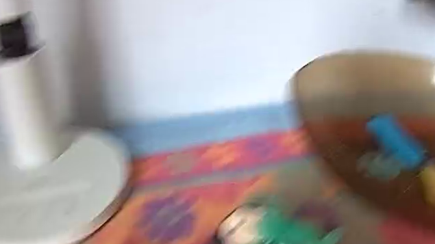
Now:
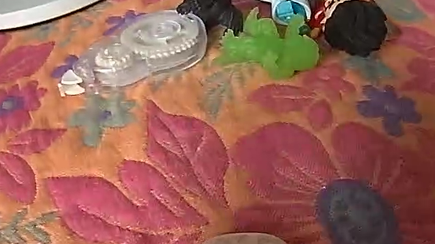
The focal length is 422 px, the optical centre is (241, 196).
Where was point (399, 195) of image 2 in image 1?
out of view
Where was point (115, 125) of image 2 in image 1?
out of view
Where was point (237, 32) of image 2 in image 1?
out of view
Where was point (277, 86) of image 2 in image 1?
out of view
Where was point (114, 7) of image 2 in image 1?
out of view
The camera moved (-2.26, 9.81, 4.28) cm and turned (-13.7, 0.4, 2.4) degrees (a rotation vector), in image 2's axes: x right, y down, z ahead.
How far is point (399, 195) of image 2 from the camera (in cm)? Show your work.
In image 1: out of view, so can't triangulate
Depth by eye ≈ 15.6 cm
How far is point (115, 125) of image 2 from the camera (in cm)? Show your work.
In image 1: out of view, so can't triangulate
Depth by eye ≈ 17.7 cm
